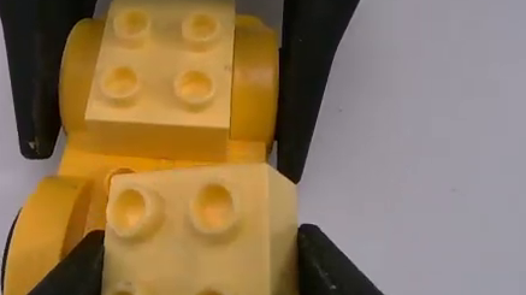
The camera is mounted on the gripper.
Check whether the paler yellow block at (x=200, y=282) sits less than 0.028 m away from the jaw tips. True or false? True.
